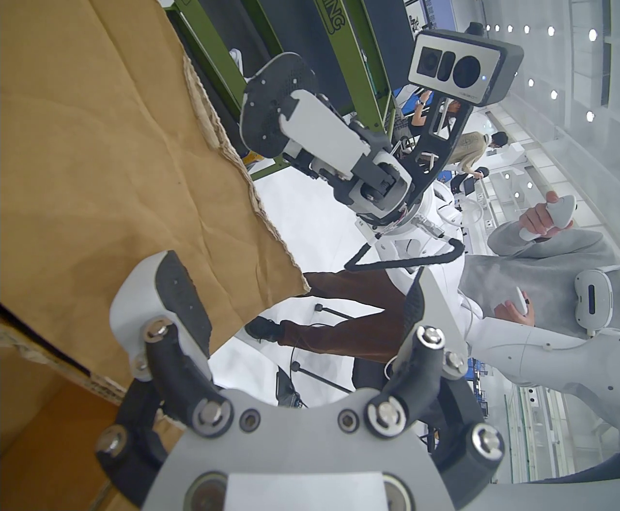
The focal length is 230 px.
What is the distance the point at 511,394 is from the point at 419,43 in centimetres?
442.2

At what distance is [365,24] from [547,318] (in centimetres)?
102.8

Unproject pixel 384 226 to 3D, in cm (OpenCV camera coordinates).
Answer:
(8.2, -3.1, 22.8)

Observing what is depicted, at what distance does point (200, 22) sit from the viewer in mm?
561

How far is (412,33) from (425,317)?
1.213m

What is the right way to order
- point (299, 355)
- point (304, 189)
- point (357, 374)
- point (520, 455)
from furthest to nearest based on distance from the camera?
point (520, 455)
point (304, 189)
point (299, 355)
point (357, 374)

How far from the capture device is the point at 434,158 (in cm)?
20.9

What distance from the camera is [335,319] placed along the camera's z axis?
1716 millimetres

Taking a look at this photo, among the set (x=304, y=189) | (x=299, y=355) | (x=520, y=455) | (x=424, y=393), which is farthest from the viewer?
(x=520, y=455)

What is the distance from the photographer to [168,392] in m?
0.062

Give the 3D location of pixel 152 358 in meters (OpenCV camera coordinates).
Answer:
(-0.045, 0.030, 0.068)

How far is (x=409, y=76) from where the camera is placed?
0.171m

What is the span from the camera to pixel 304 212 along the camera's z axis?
1743mm

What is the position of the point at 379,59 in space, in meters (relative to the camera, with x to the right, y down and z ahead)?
(0.266, -0.680, 0.755)

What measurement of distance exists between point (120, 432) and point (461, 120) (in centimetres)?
25.4

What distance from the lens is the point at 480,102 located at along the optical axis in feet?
0.463

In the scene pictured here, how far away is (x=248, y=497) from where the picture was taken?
0.151 ft

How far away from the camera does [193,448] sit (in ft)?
0.177

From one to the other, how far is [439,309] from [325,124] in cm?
11.1

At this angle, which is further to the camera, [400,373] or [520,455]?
[520,455]

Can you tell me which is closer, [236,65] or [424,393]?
[424,393]

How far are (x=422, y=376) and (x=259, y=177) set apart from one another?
35.48 inches

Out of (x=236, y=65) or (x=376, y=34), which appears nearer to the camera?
(x=236, y=65)
